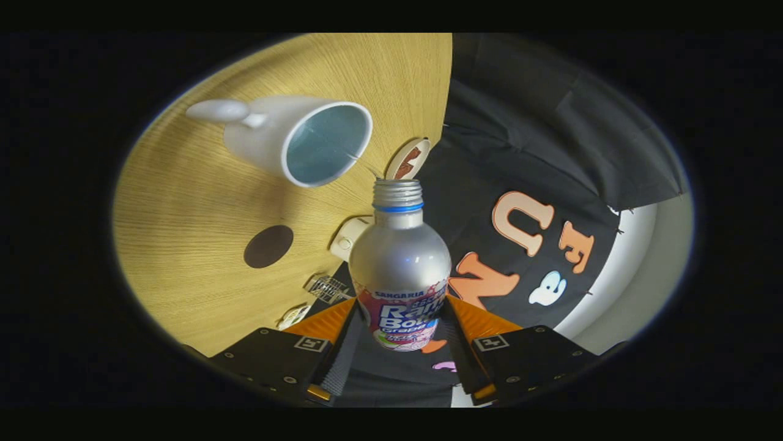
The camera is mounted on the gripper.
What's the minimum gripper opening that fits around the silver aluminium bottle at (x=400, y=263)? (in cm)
6.1cm
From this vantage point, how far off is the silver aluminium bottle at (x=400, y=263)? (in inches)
4.0in
